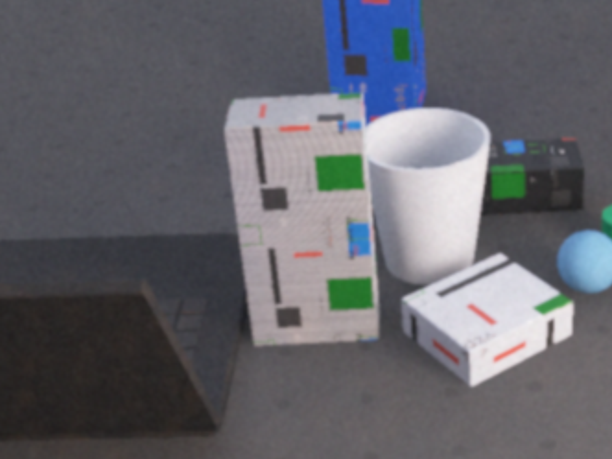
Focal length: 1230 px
Estimate the distance between the camera and point column 59, row 275. [mm] No need to be exact.
About 907 millimeters
How far off is point column 380, row 89 from whoever took this picture in mm? No need to be exact.
About 1057 millimeters
I need to know: is the box located at column 487, row 317 over 400 millimeters from the camera?
Yes
